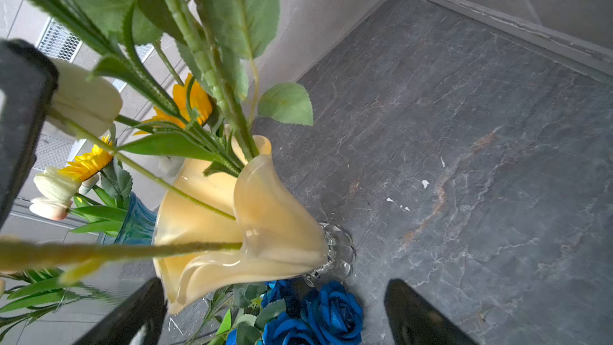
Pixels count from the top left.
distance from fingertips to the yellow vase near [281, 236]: 10.1 cm.
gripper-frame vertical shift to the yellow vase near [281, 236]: Down by 5.5 cm.
